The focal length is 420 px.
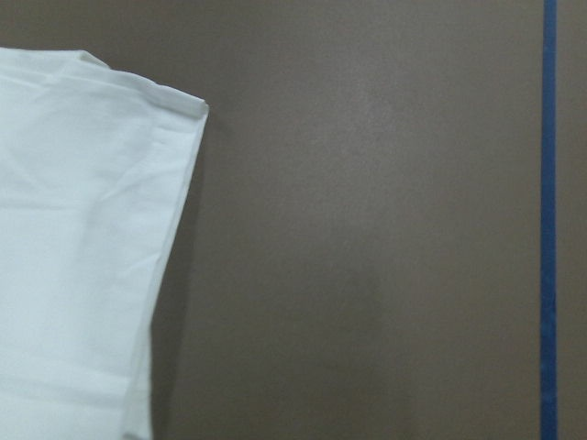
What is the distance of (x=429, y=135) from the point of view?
272mm

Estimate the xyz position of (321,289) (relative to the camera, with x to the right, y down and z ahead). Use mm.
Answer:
(15, 39, 236)

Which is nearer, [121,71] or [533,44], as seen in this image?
[121,71]

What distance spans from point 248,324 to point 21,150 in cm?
15.9

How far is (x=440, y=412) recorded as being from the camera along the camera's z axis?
0.745 feet

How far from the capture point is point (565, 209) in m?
0.27

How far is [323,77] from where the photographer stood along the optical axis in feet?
0.90

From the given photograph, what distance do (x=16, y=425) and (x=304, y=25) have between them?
27.8 centimetres

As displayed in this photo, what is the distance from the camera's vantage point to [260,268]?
0.23m

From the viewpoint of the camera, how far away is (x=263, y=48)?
0.27m

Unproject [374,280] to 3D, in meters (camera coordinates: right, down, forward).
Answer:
(0.046, 0.035, 0.242)

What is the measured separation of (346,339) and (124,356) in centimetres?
11.5

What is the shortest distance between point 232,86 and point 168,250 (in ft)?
0.36

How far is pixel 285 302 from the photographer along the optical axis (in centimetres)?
23.2

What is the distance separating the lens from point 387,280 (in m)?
0.24

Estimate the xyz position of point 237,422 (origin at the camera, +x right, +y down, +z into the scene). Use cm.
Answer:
(-2.9, 10.2, 21.3)

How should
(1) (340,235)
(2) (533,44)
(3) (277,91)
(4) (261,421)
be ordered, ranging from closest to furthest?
(4) (261,421)
(1) (340,235)
(3) (277,91)
(2) (533,44)

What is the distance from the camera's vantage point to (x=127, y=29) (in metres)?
0.26

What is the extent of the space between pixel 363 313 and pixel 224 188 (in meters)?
0.11

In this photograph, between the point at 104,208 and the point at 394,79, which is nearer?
the point at 104,208

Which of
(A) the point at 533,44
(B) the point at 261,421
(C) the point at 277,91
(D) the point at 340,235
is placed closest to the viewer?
(B) the point at 261,421

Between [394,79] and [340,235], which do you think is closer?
[340,235]

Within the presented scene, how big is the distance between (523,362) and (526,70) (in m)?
0.20
